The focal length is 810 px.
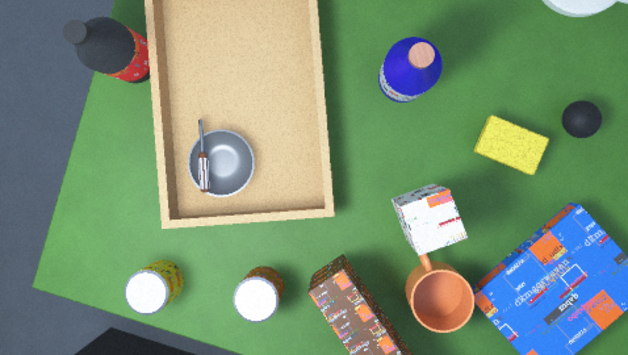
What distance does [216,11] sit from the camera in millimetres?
1279

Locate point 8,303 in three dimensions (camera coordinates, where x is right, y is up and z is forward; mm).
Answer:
(-777, -319, 2038)

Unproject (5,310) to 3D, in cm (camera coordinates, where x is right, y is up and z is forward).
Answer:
(-78.3, -34.0, 203.9)

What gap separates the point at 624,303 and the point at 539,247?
0.144 m

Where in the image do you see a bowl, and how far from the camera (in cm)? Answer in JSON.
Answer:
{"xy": [224, 162], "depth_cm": 128.1}

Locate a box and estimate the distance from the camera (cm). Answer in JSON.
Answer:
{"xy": [369, 338], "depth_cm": 112.1}

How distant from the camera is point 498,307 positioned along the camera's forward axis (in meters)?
1.227

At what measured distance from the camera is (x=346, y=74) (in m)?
1.278

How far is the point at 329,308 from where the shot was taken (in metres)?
1.121

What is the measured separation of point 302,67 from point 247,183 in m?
0.202

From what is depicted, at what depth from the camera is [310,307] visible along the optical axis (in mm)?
1290

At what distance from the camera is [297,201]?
50.51 inches

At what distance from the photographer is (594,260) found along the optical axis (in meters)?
1.221

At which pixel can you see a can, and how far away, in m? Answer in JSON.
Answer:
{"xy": [154, 287], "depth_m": 1.174}

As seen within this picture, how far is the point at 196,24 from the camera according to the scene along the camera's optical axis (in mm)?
1281
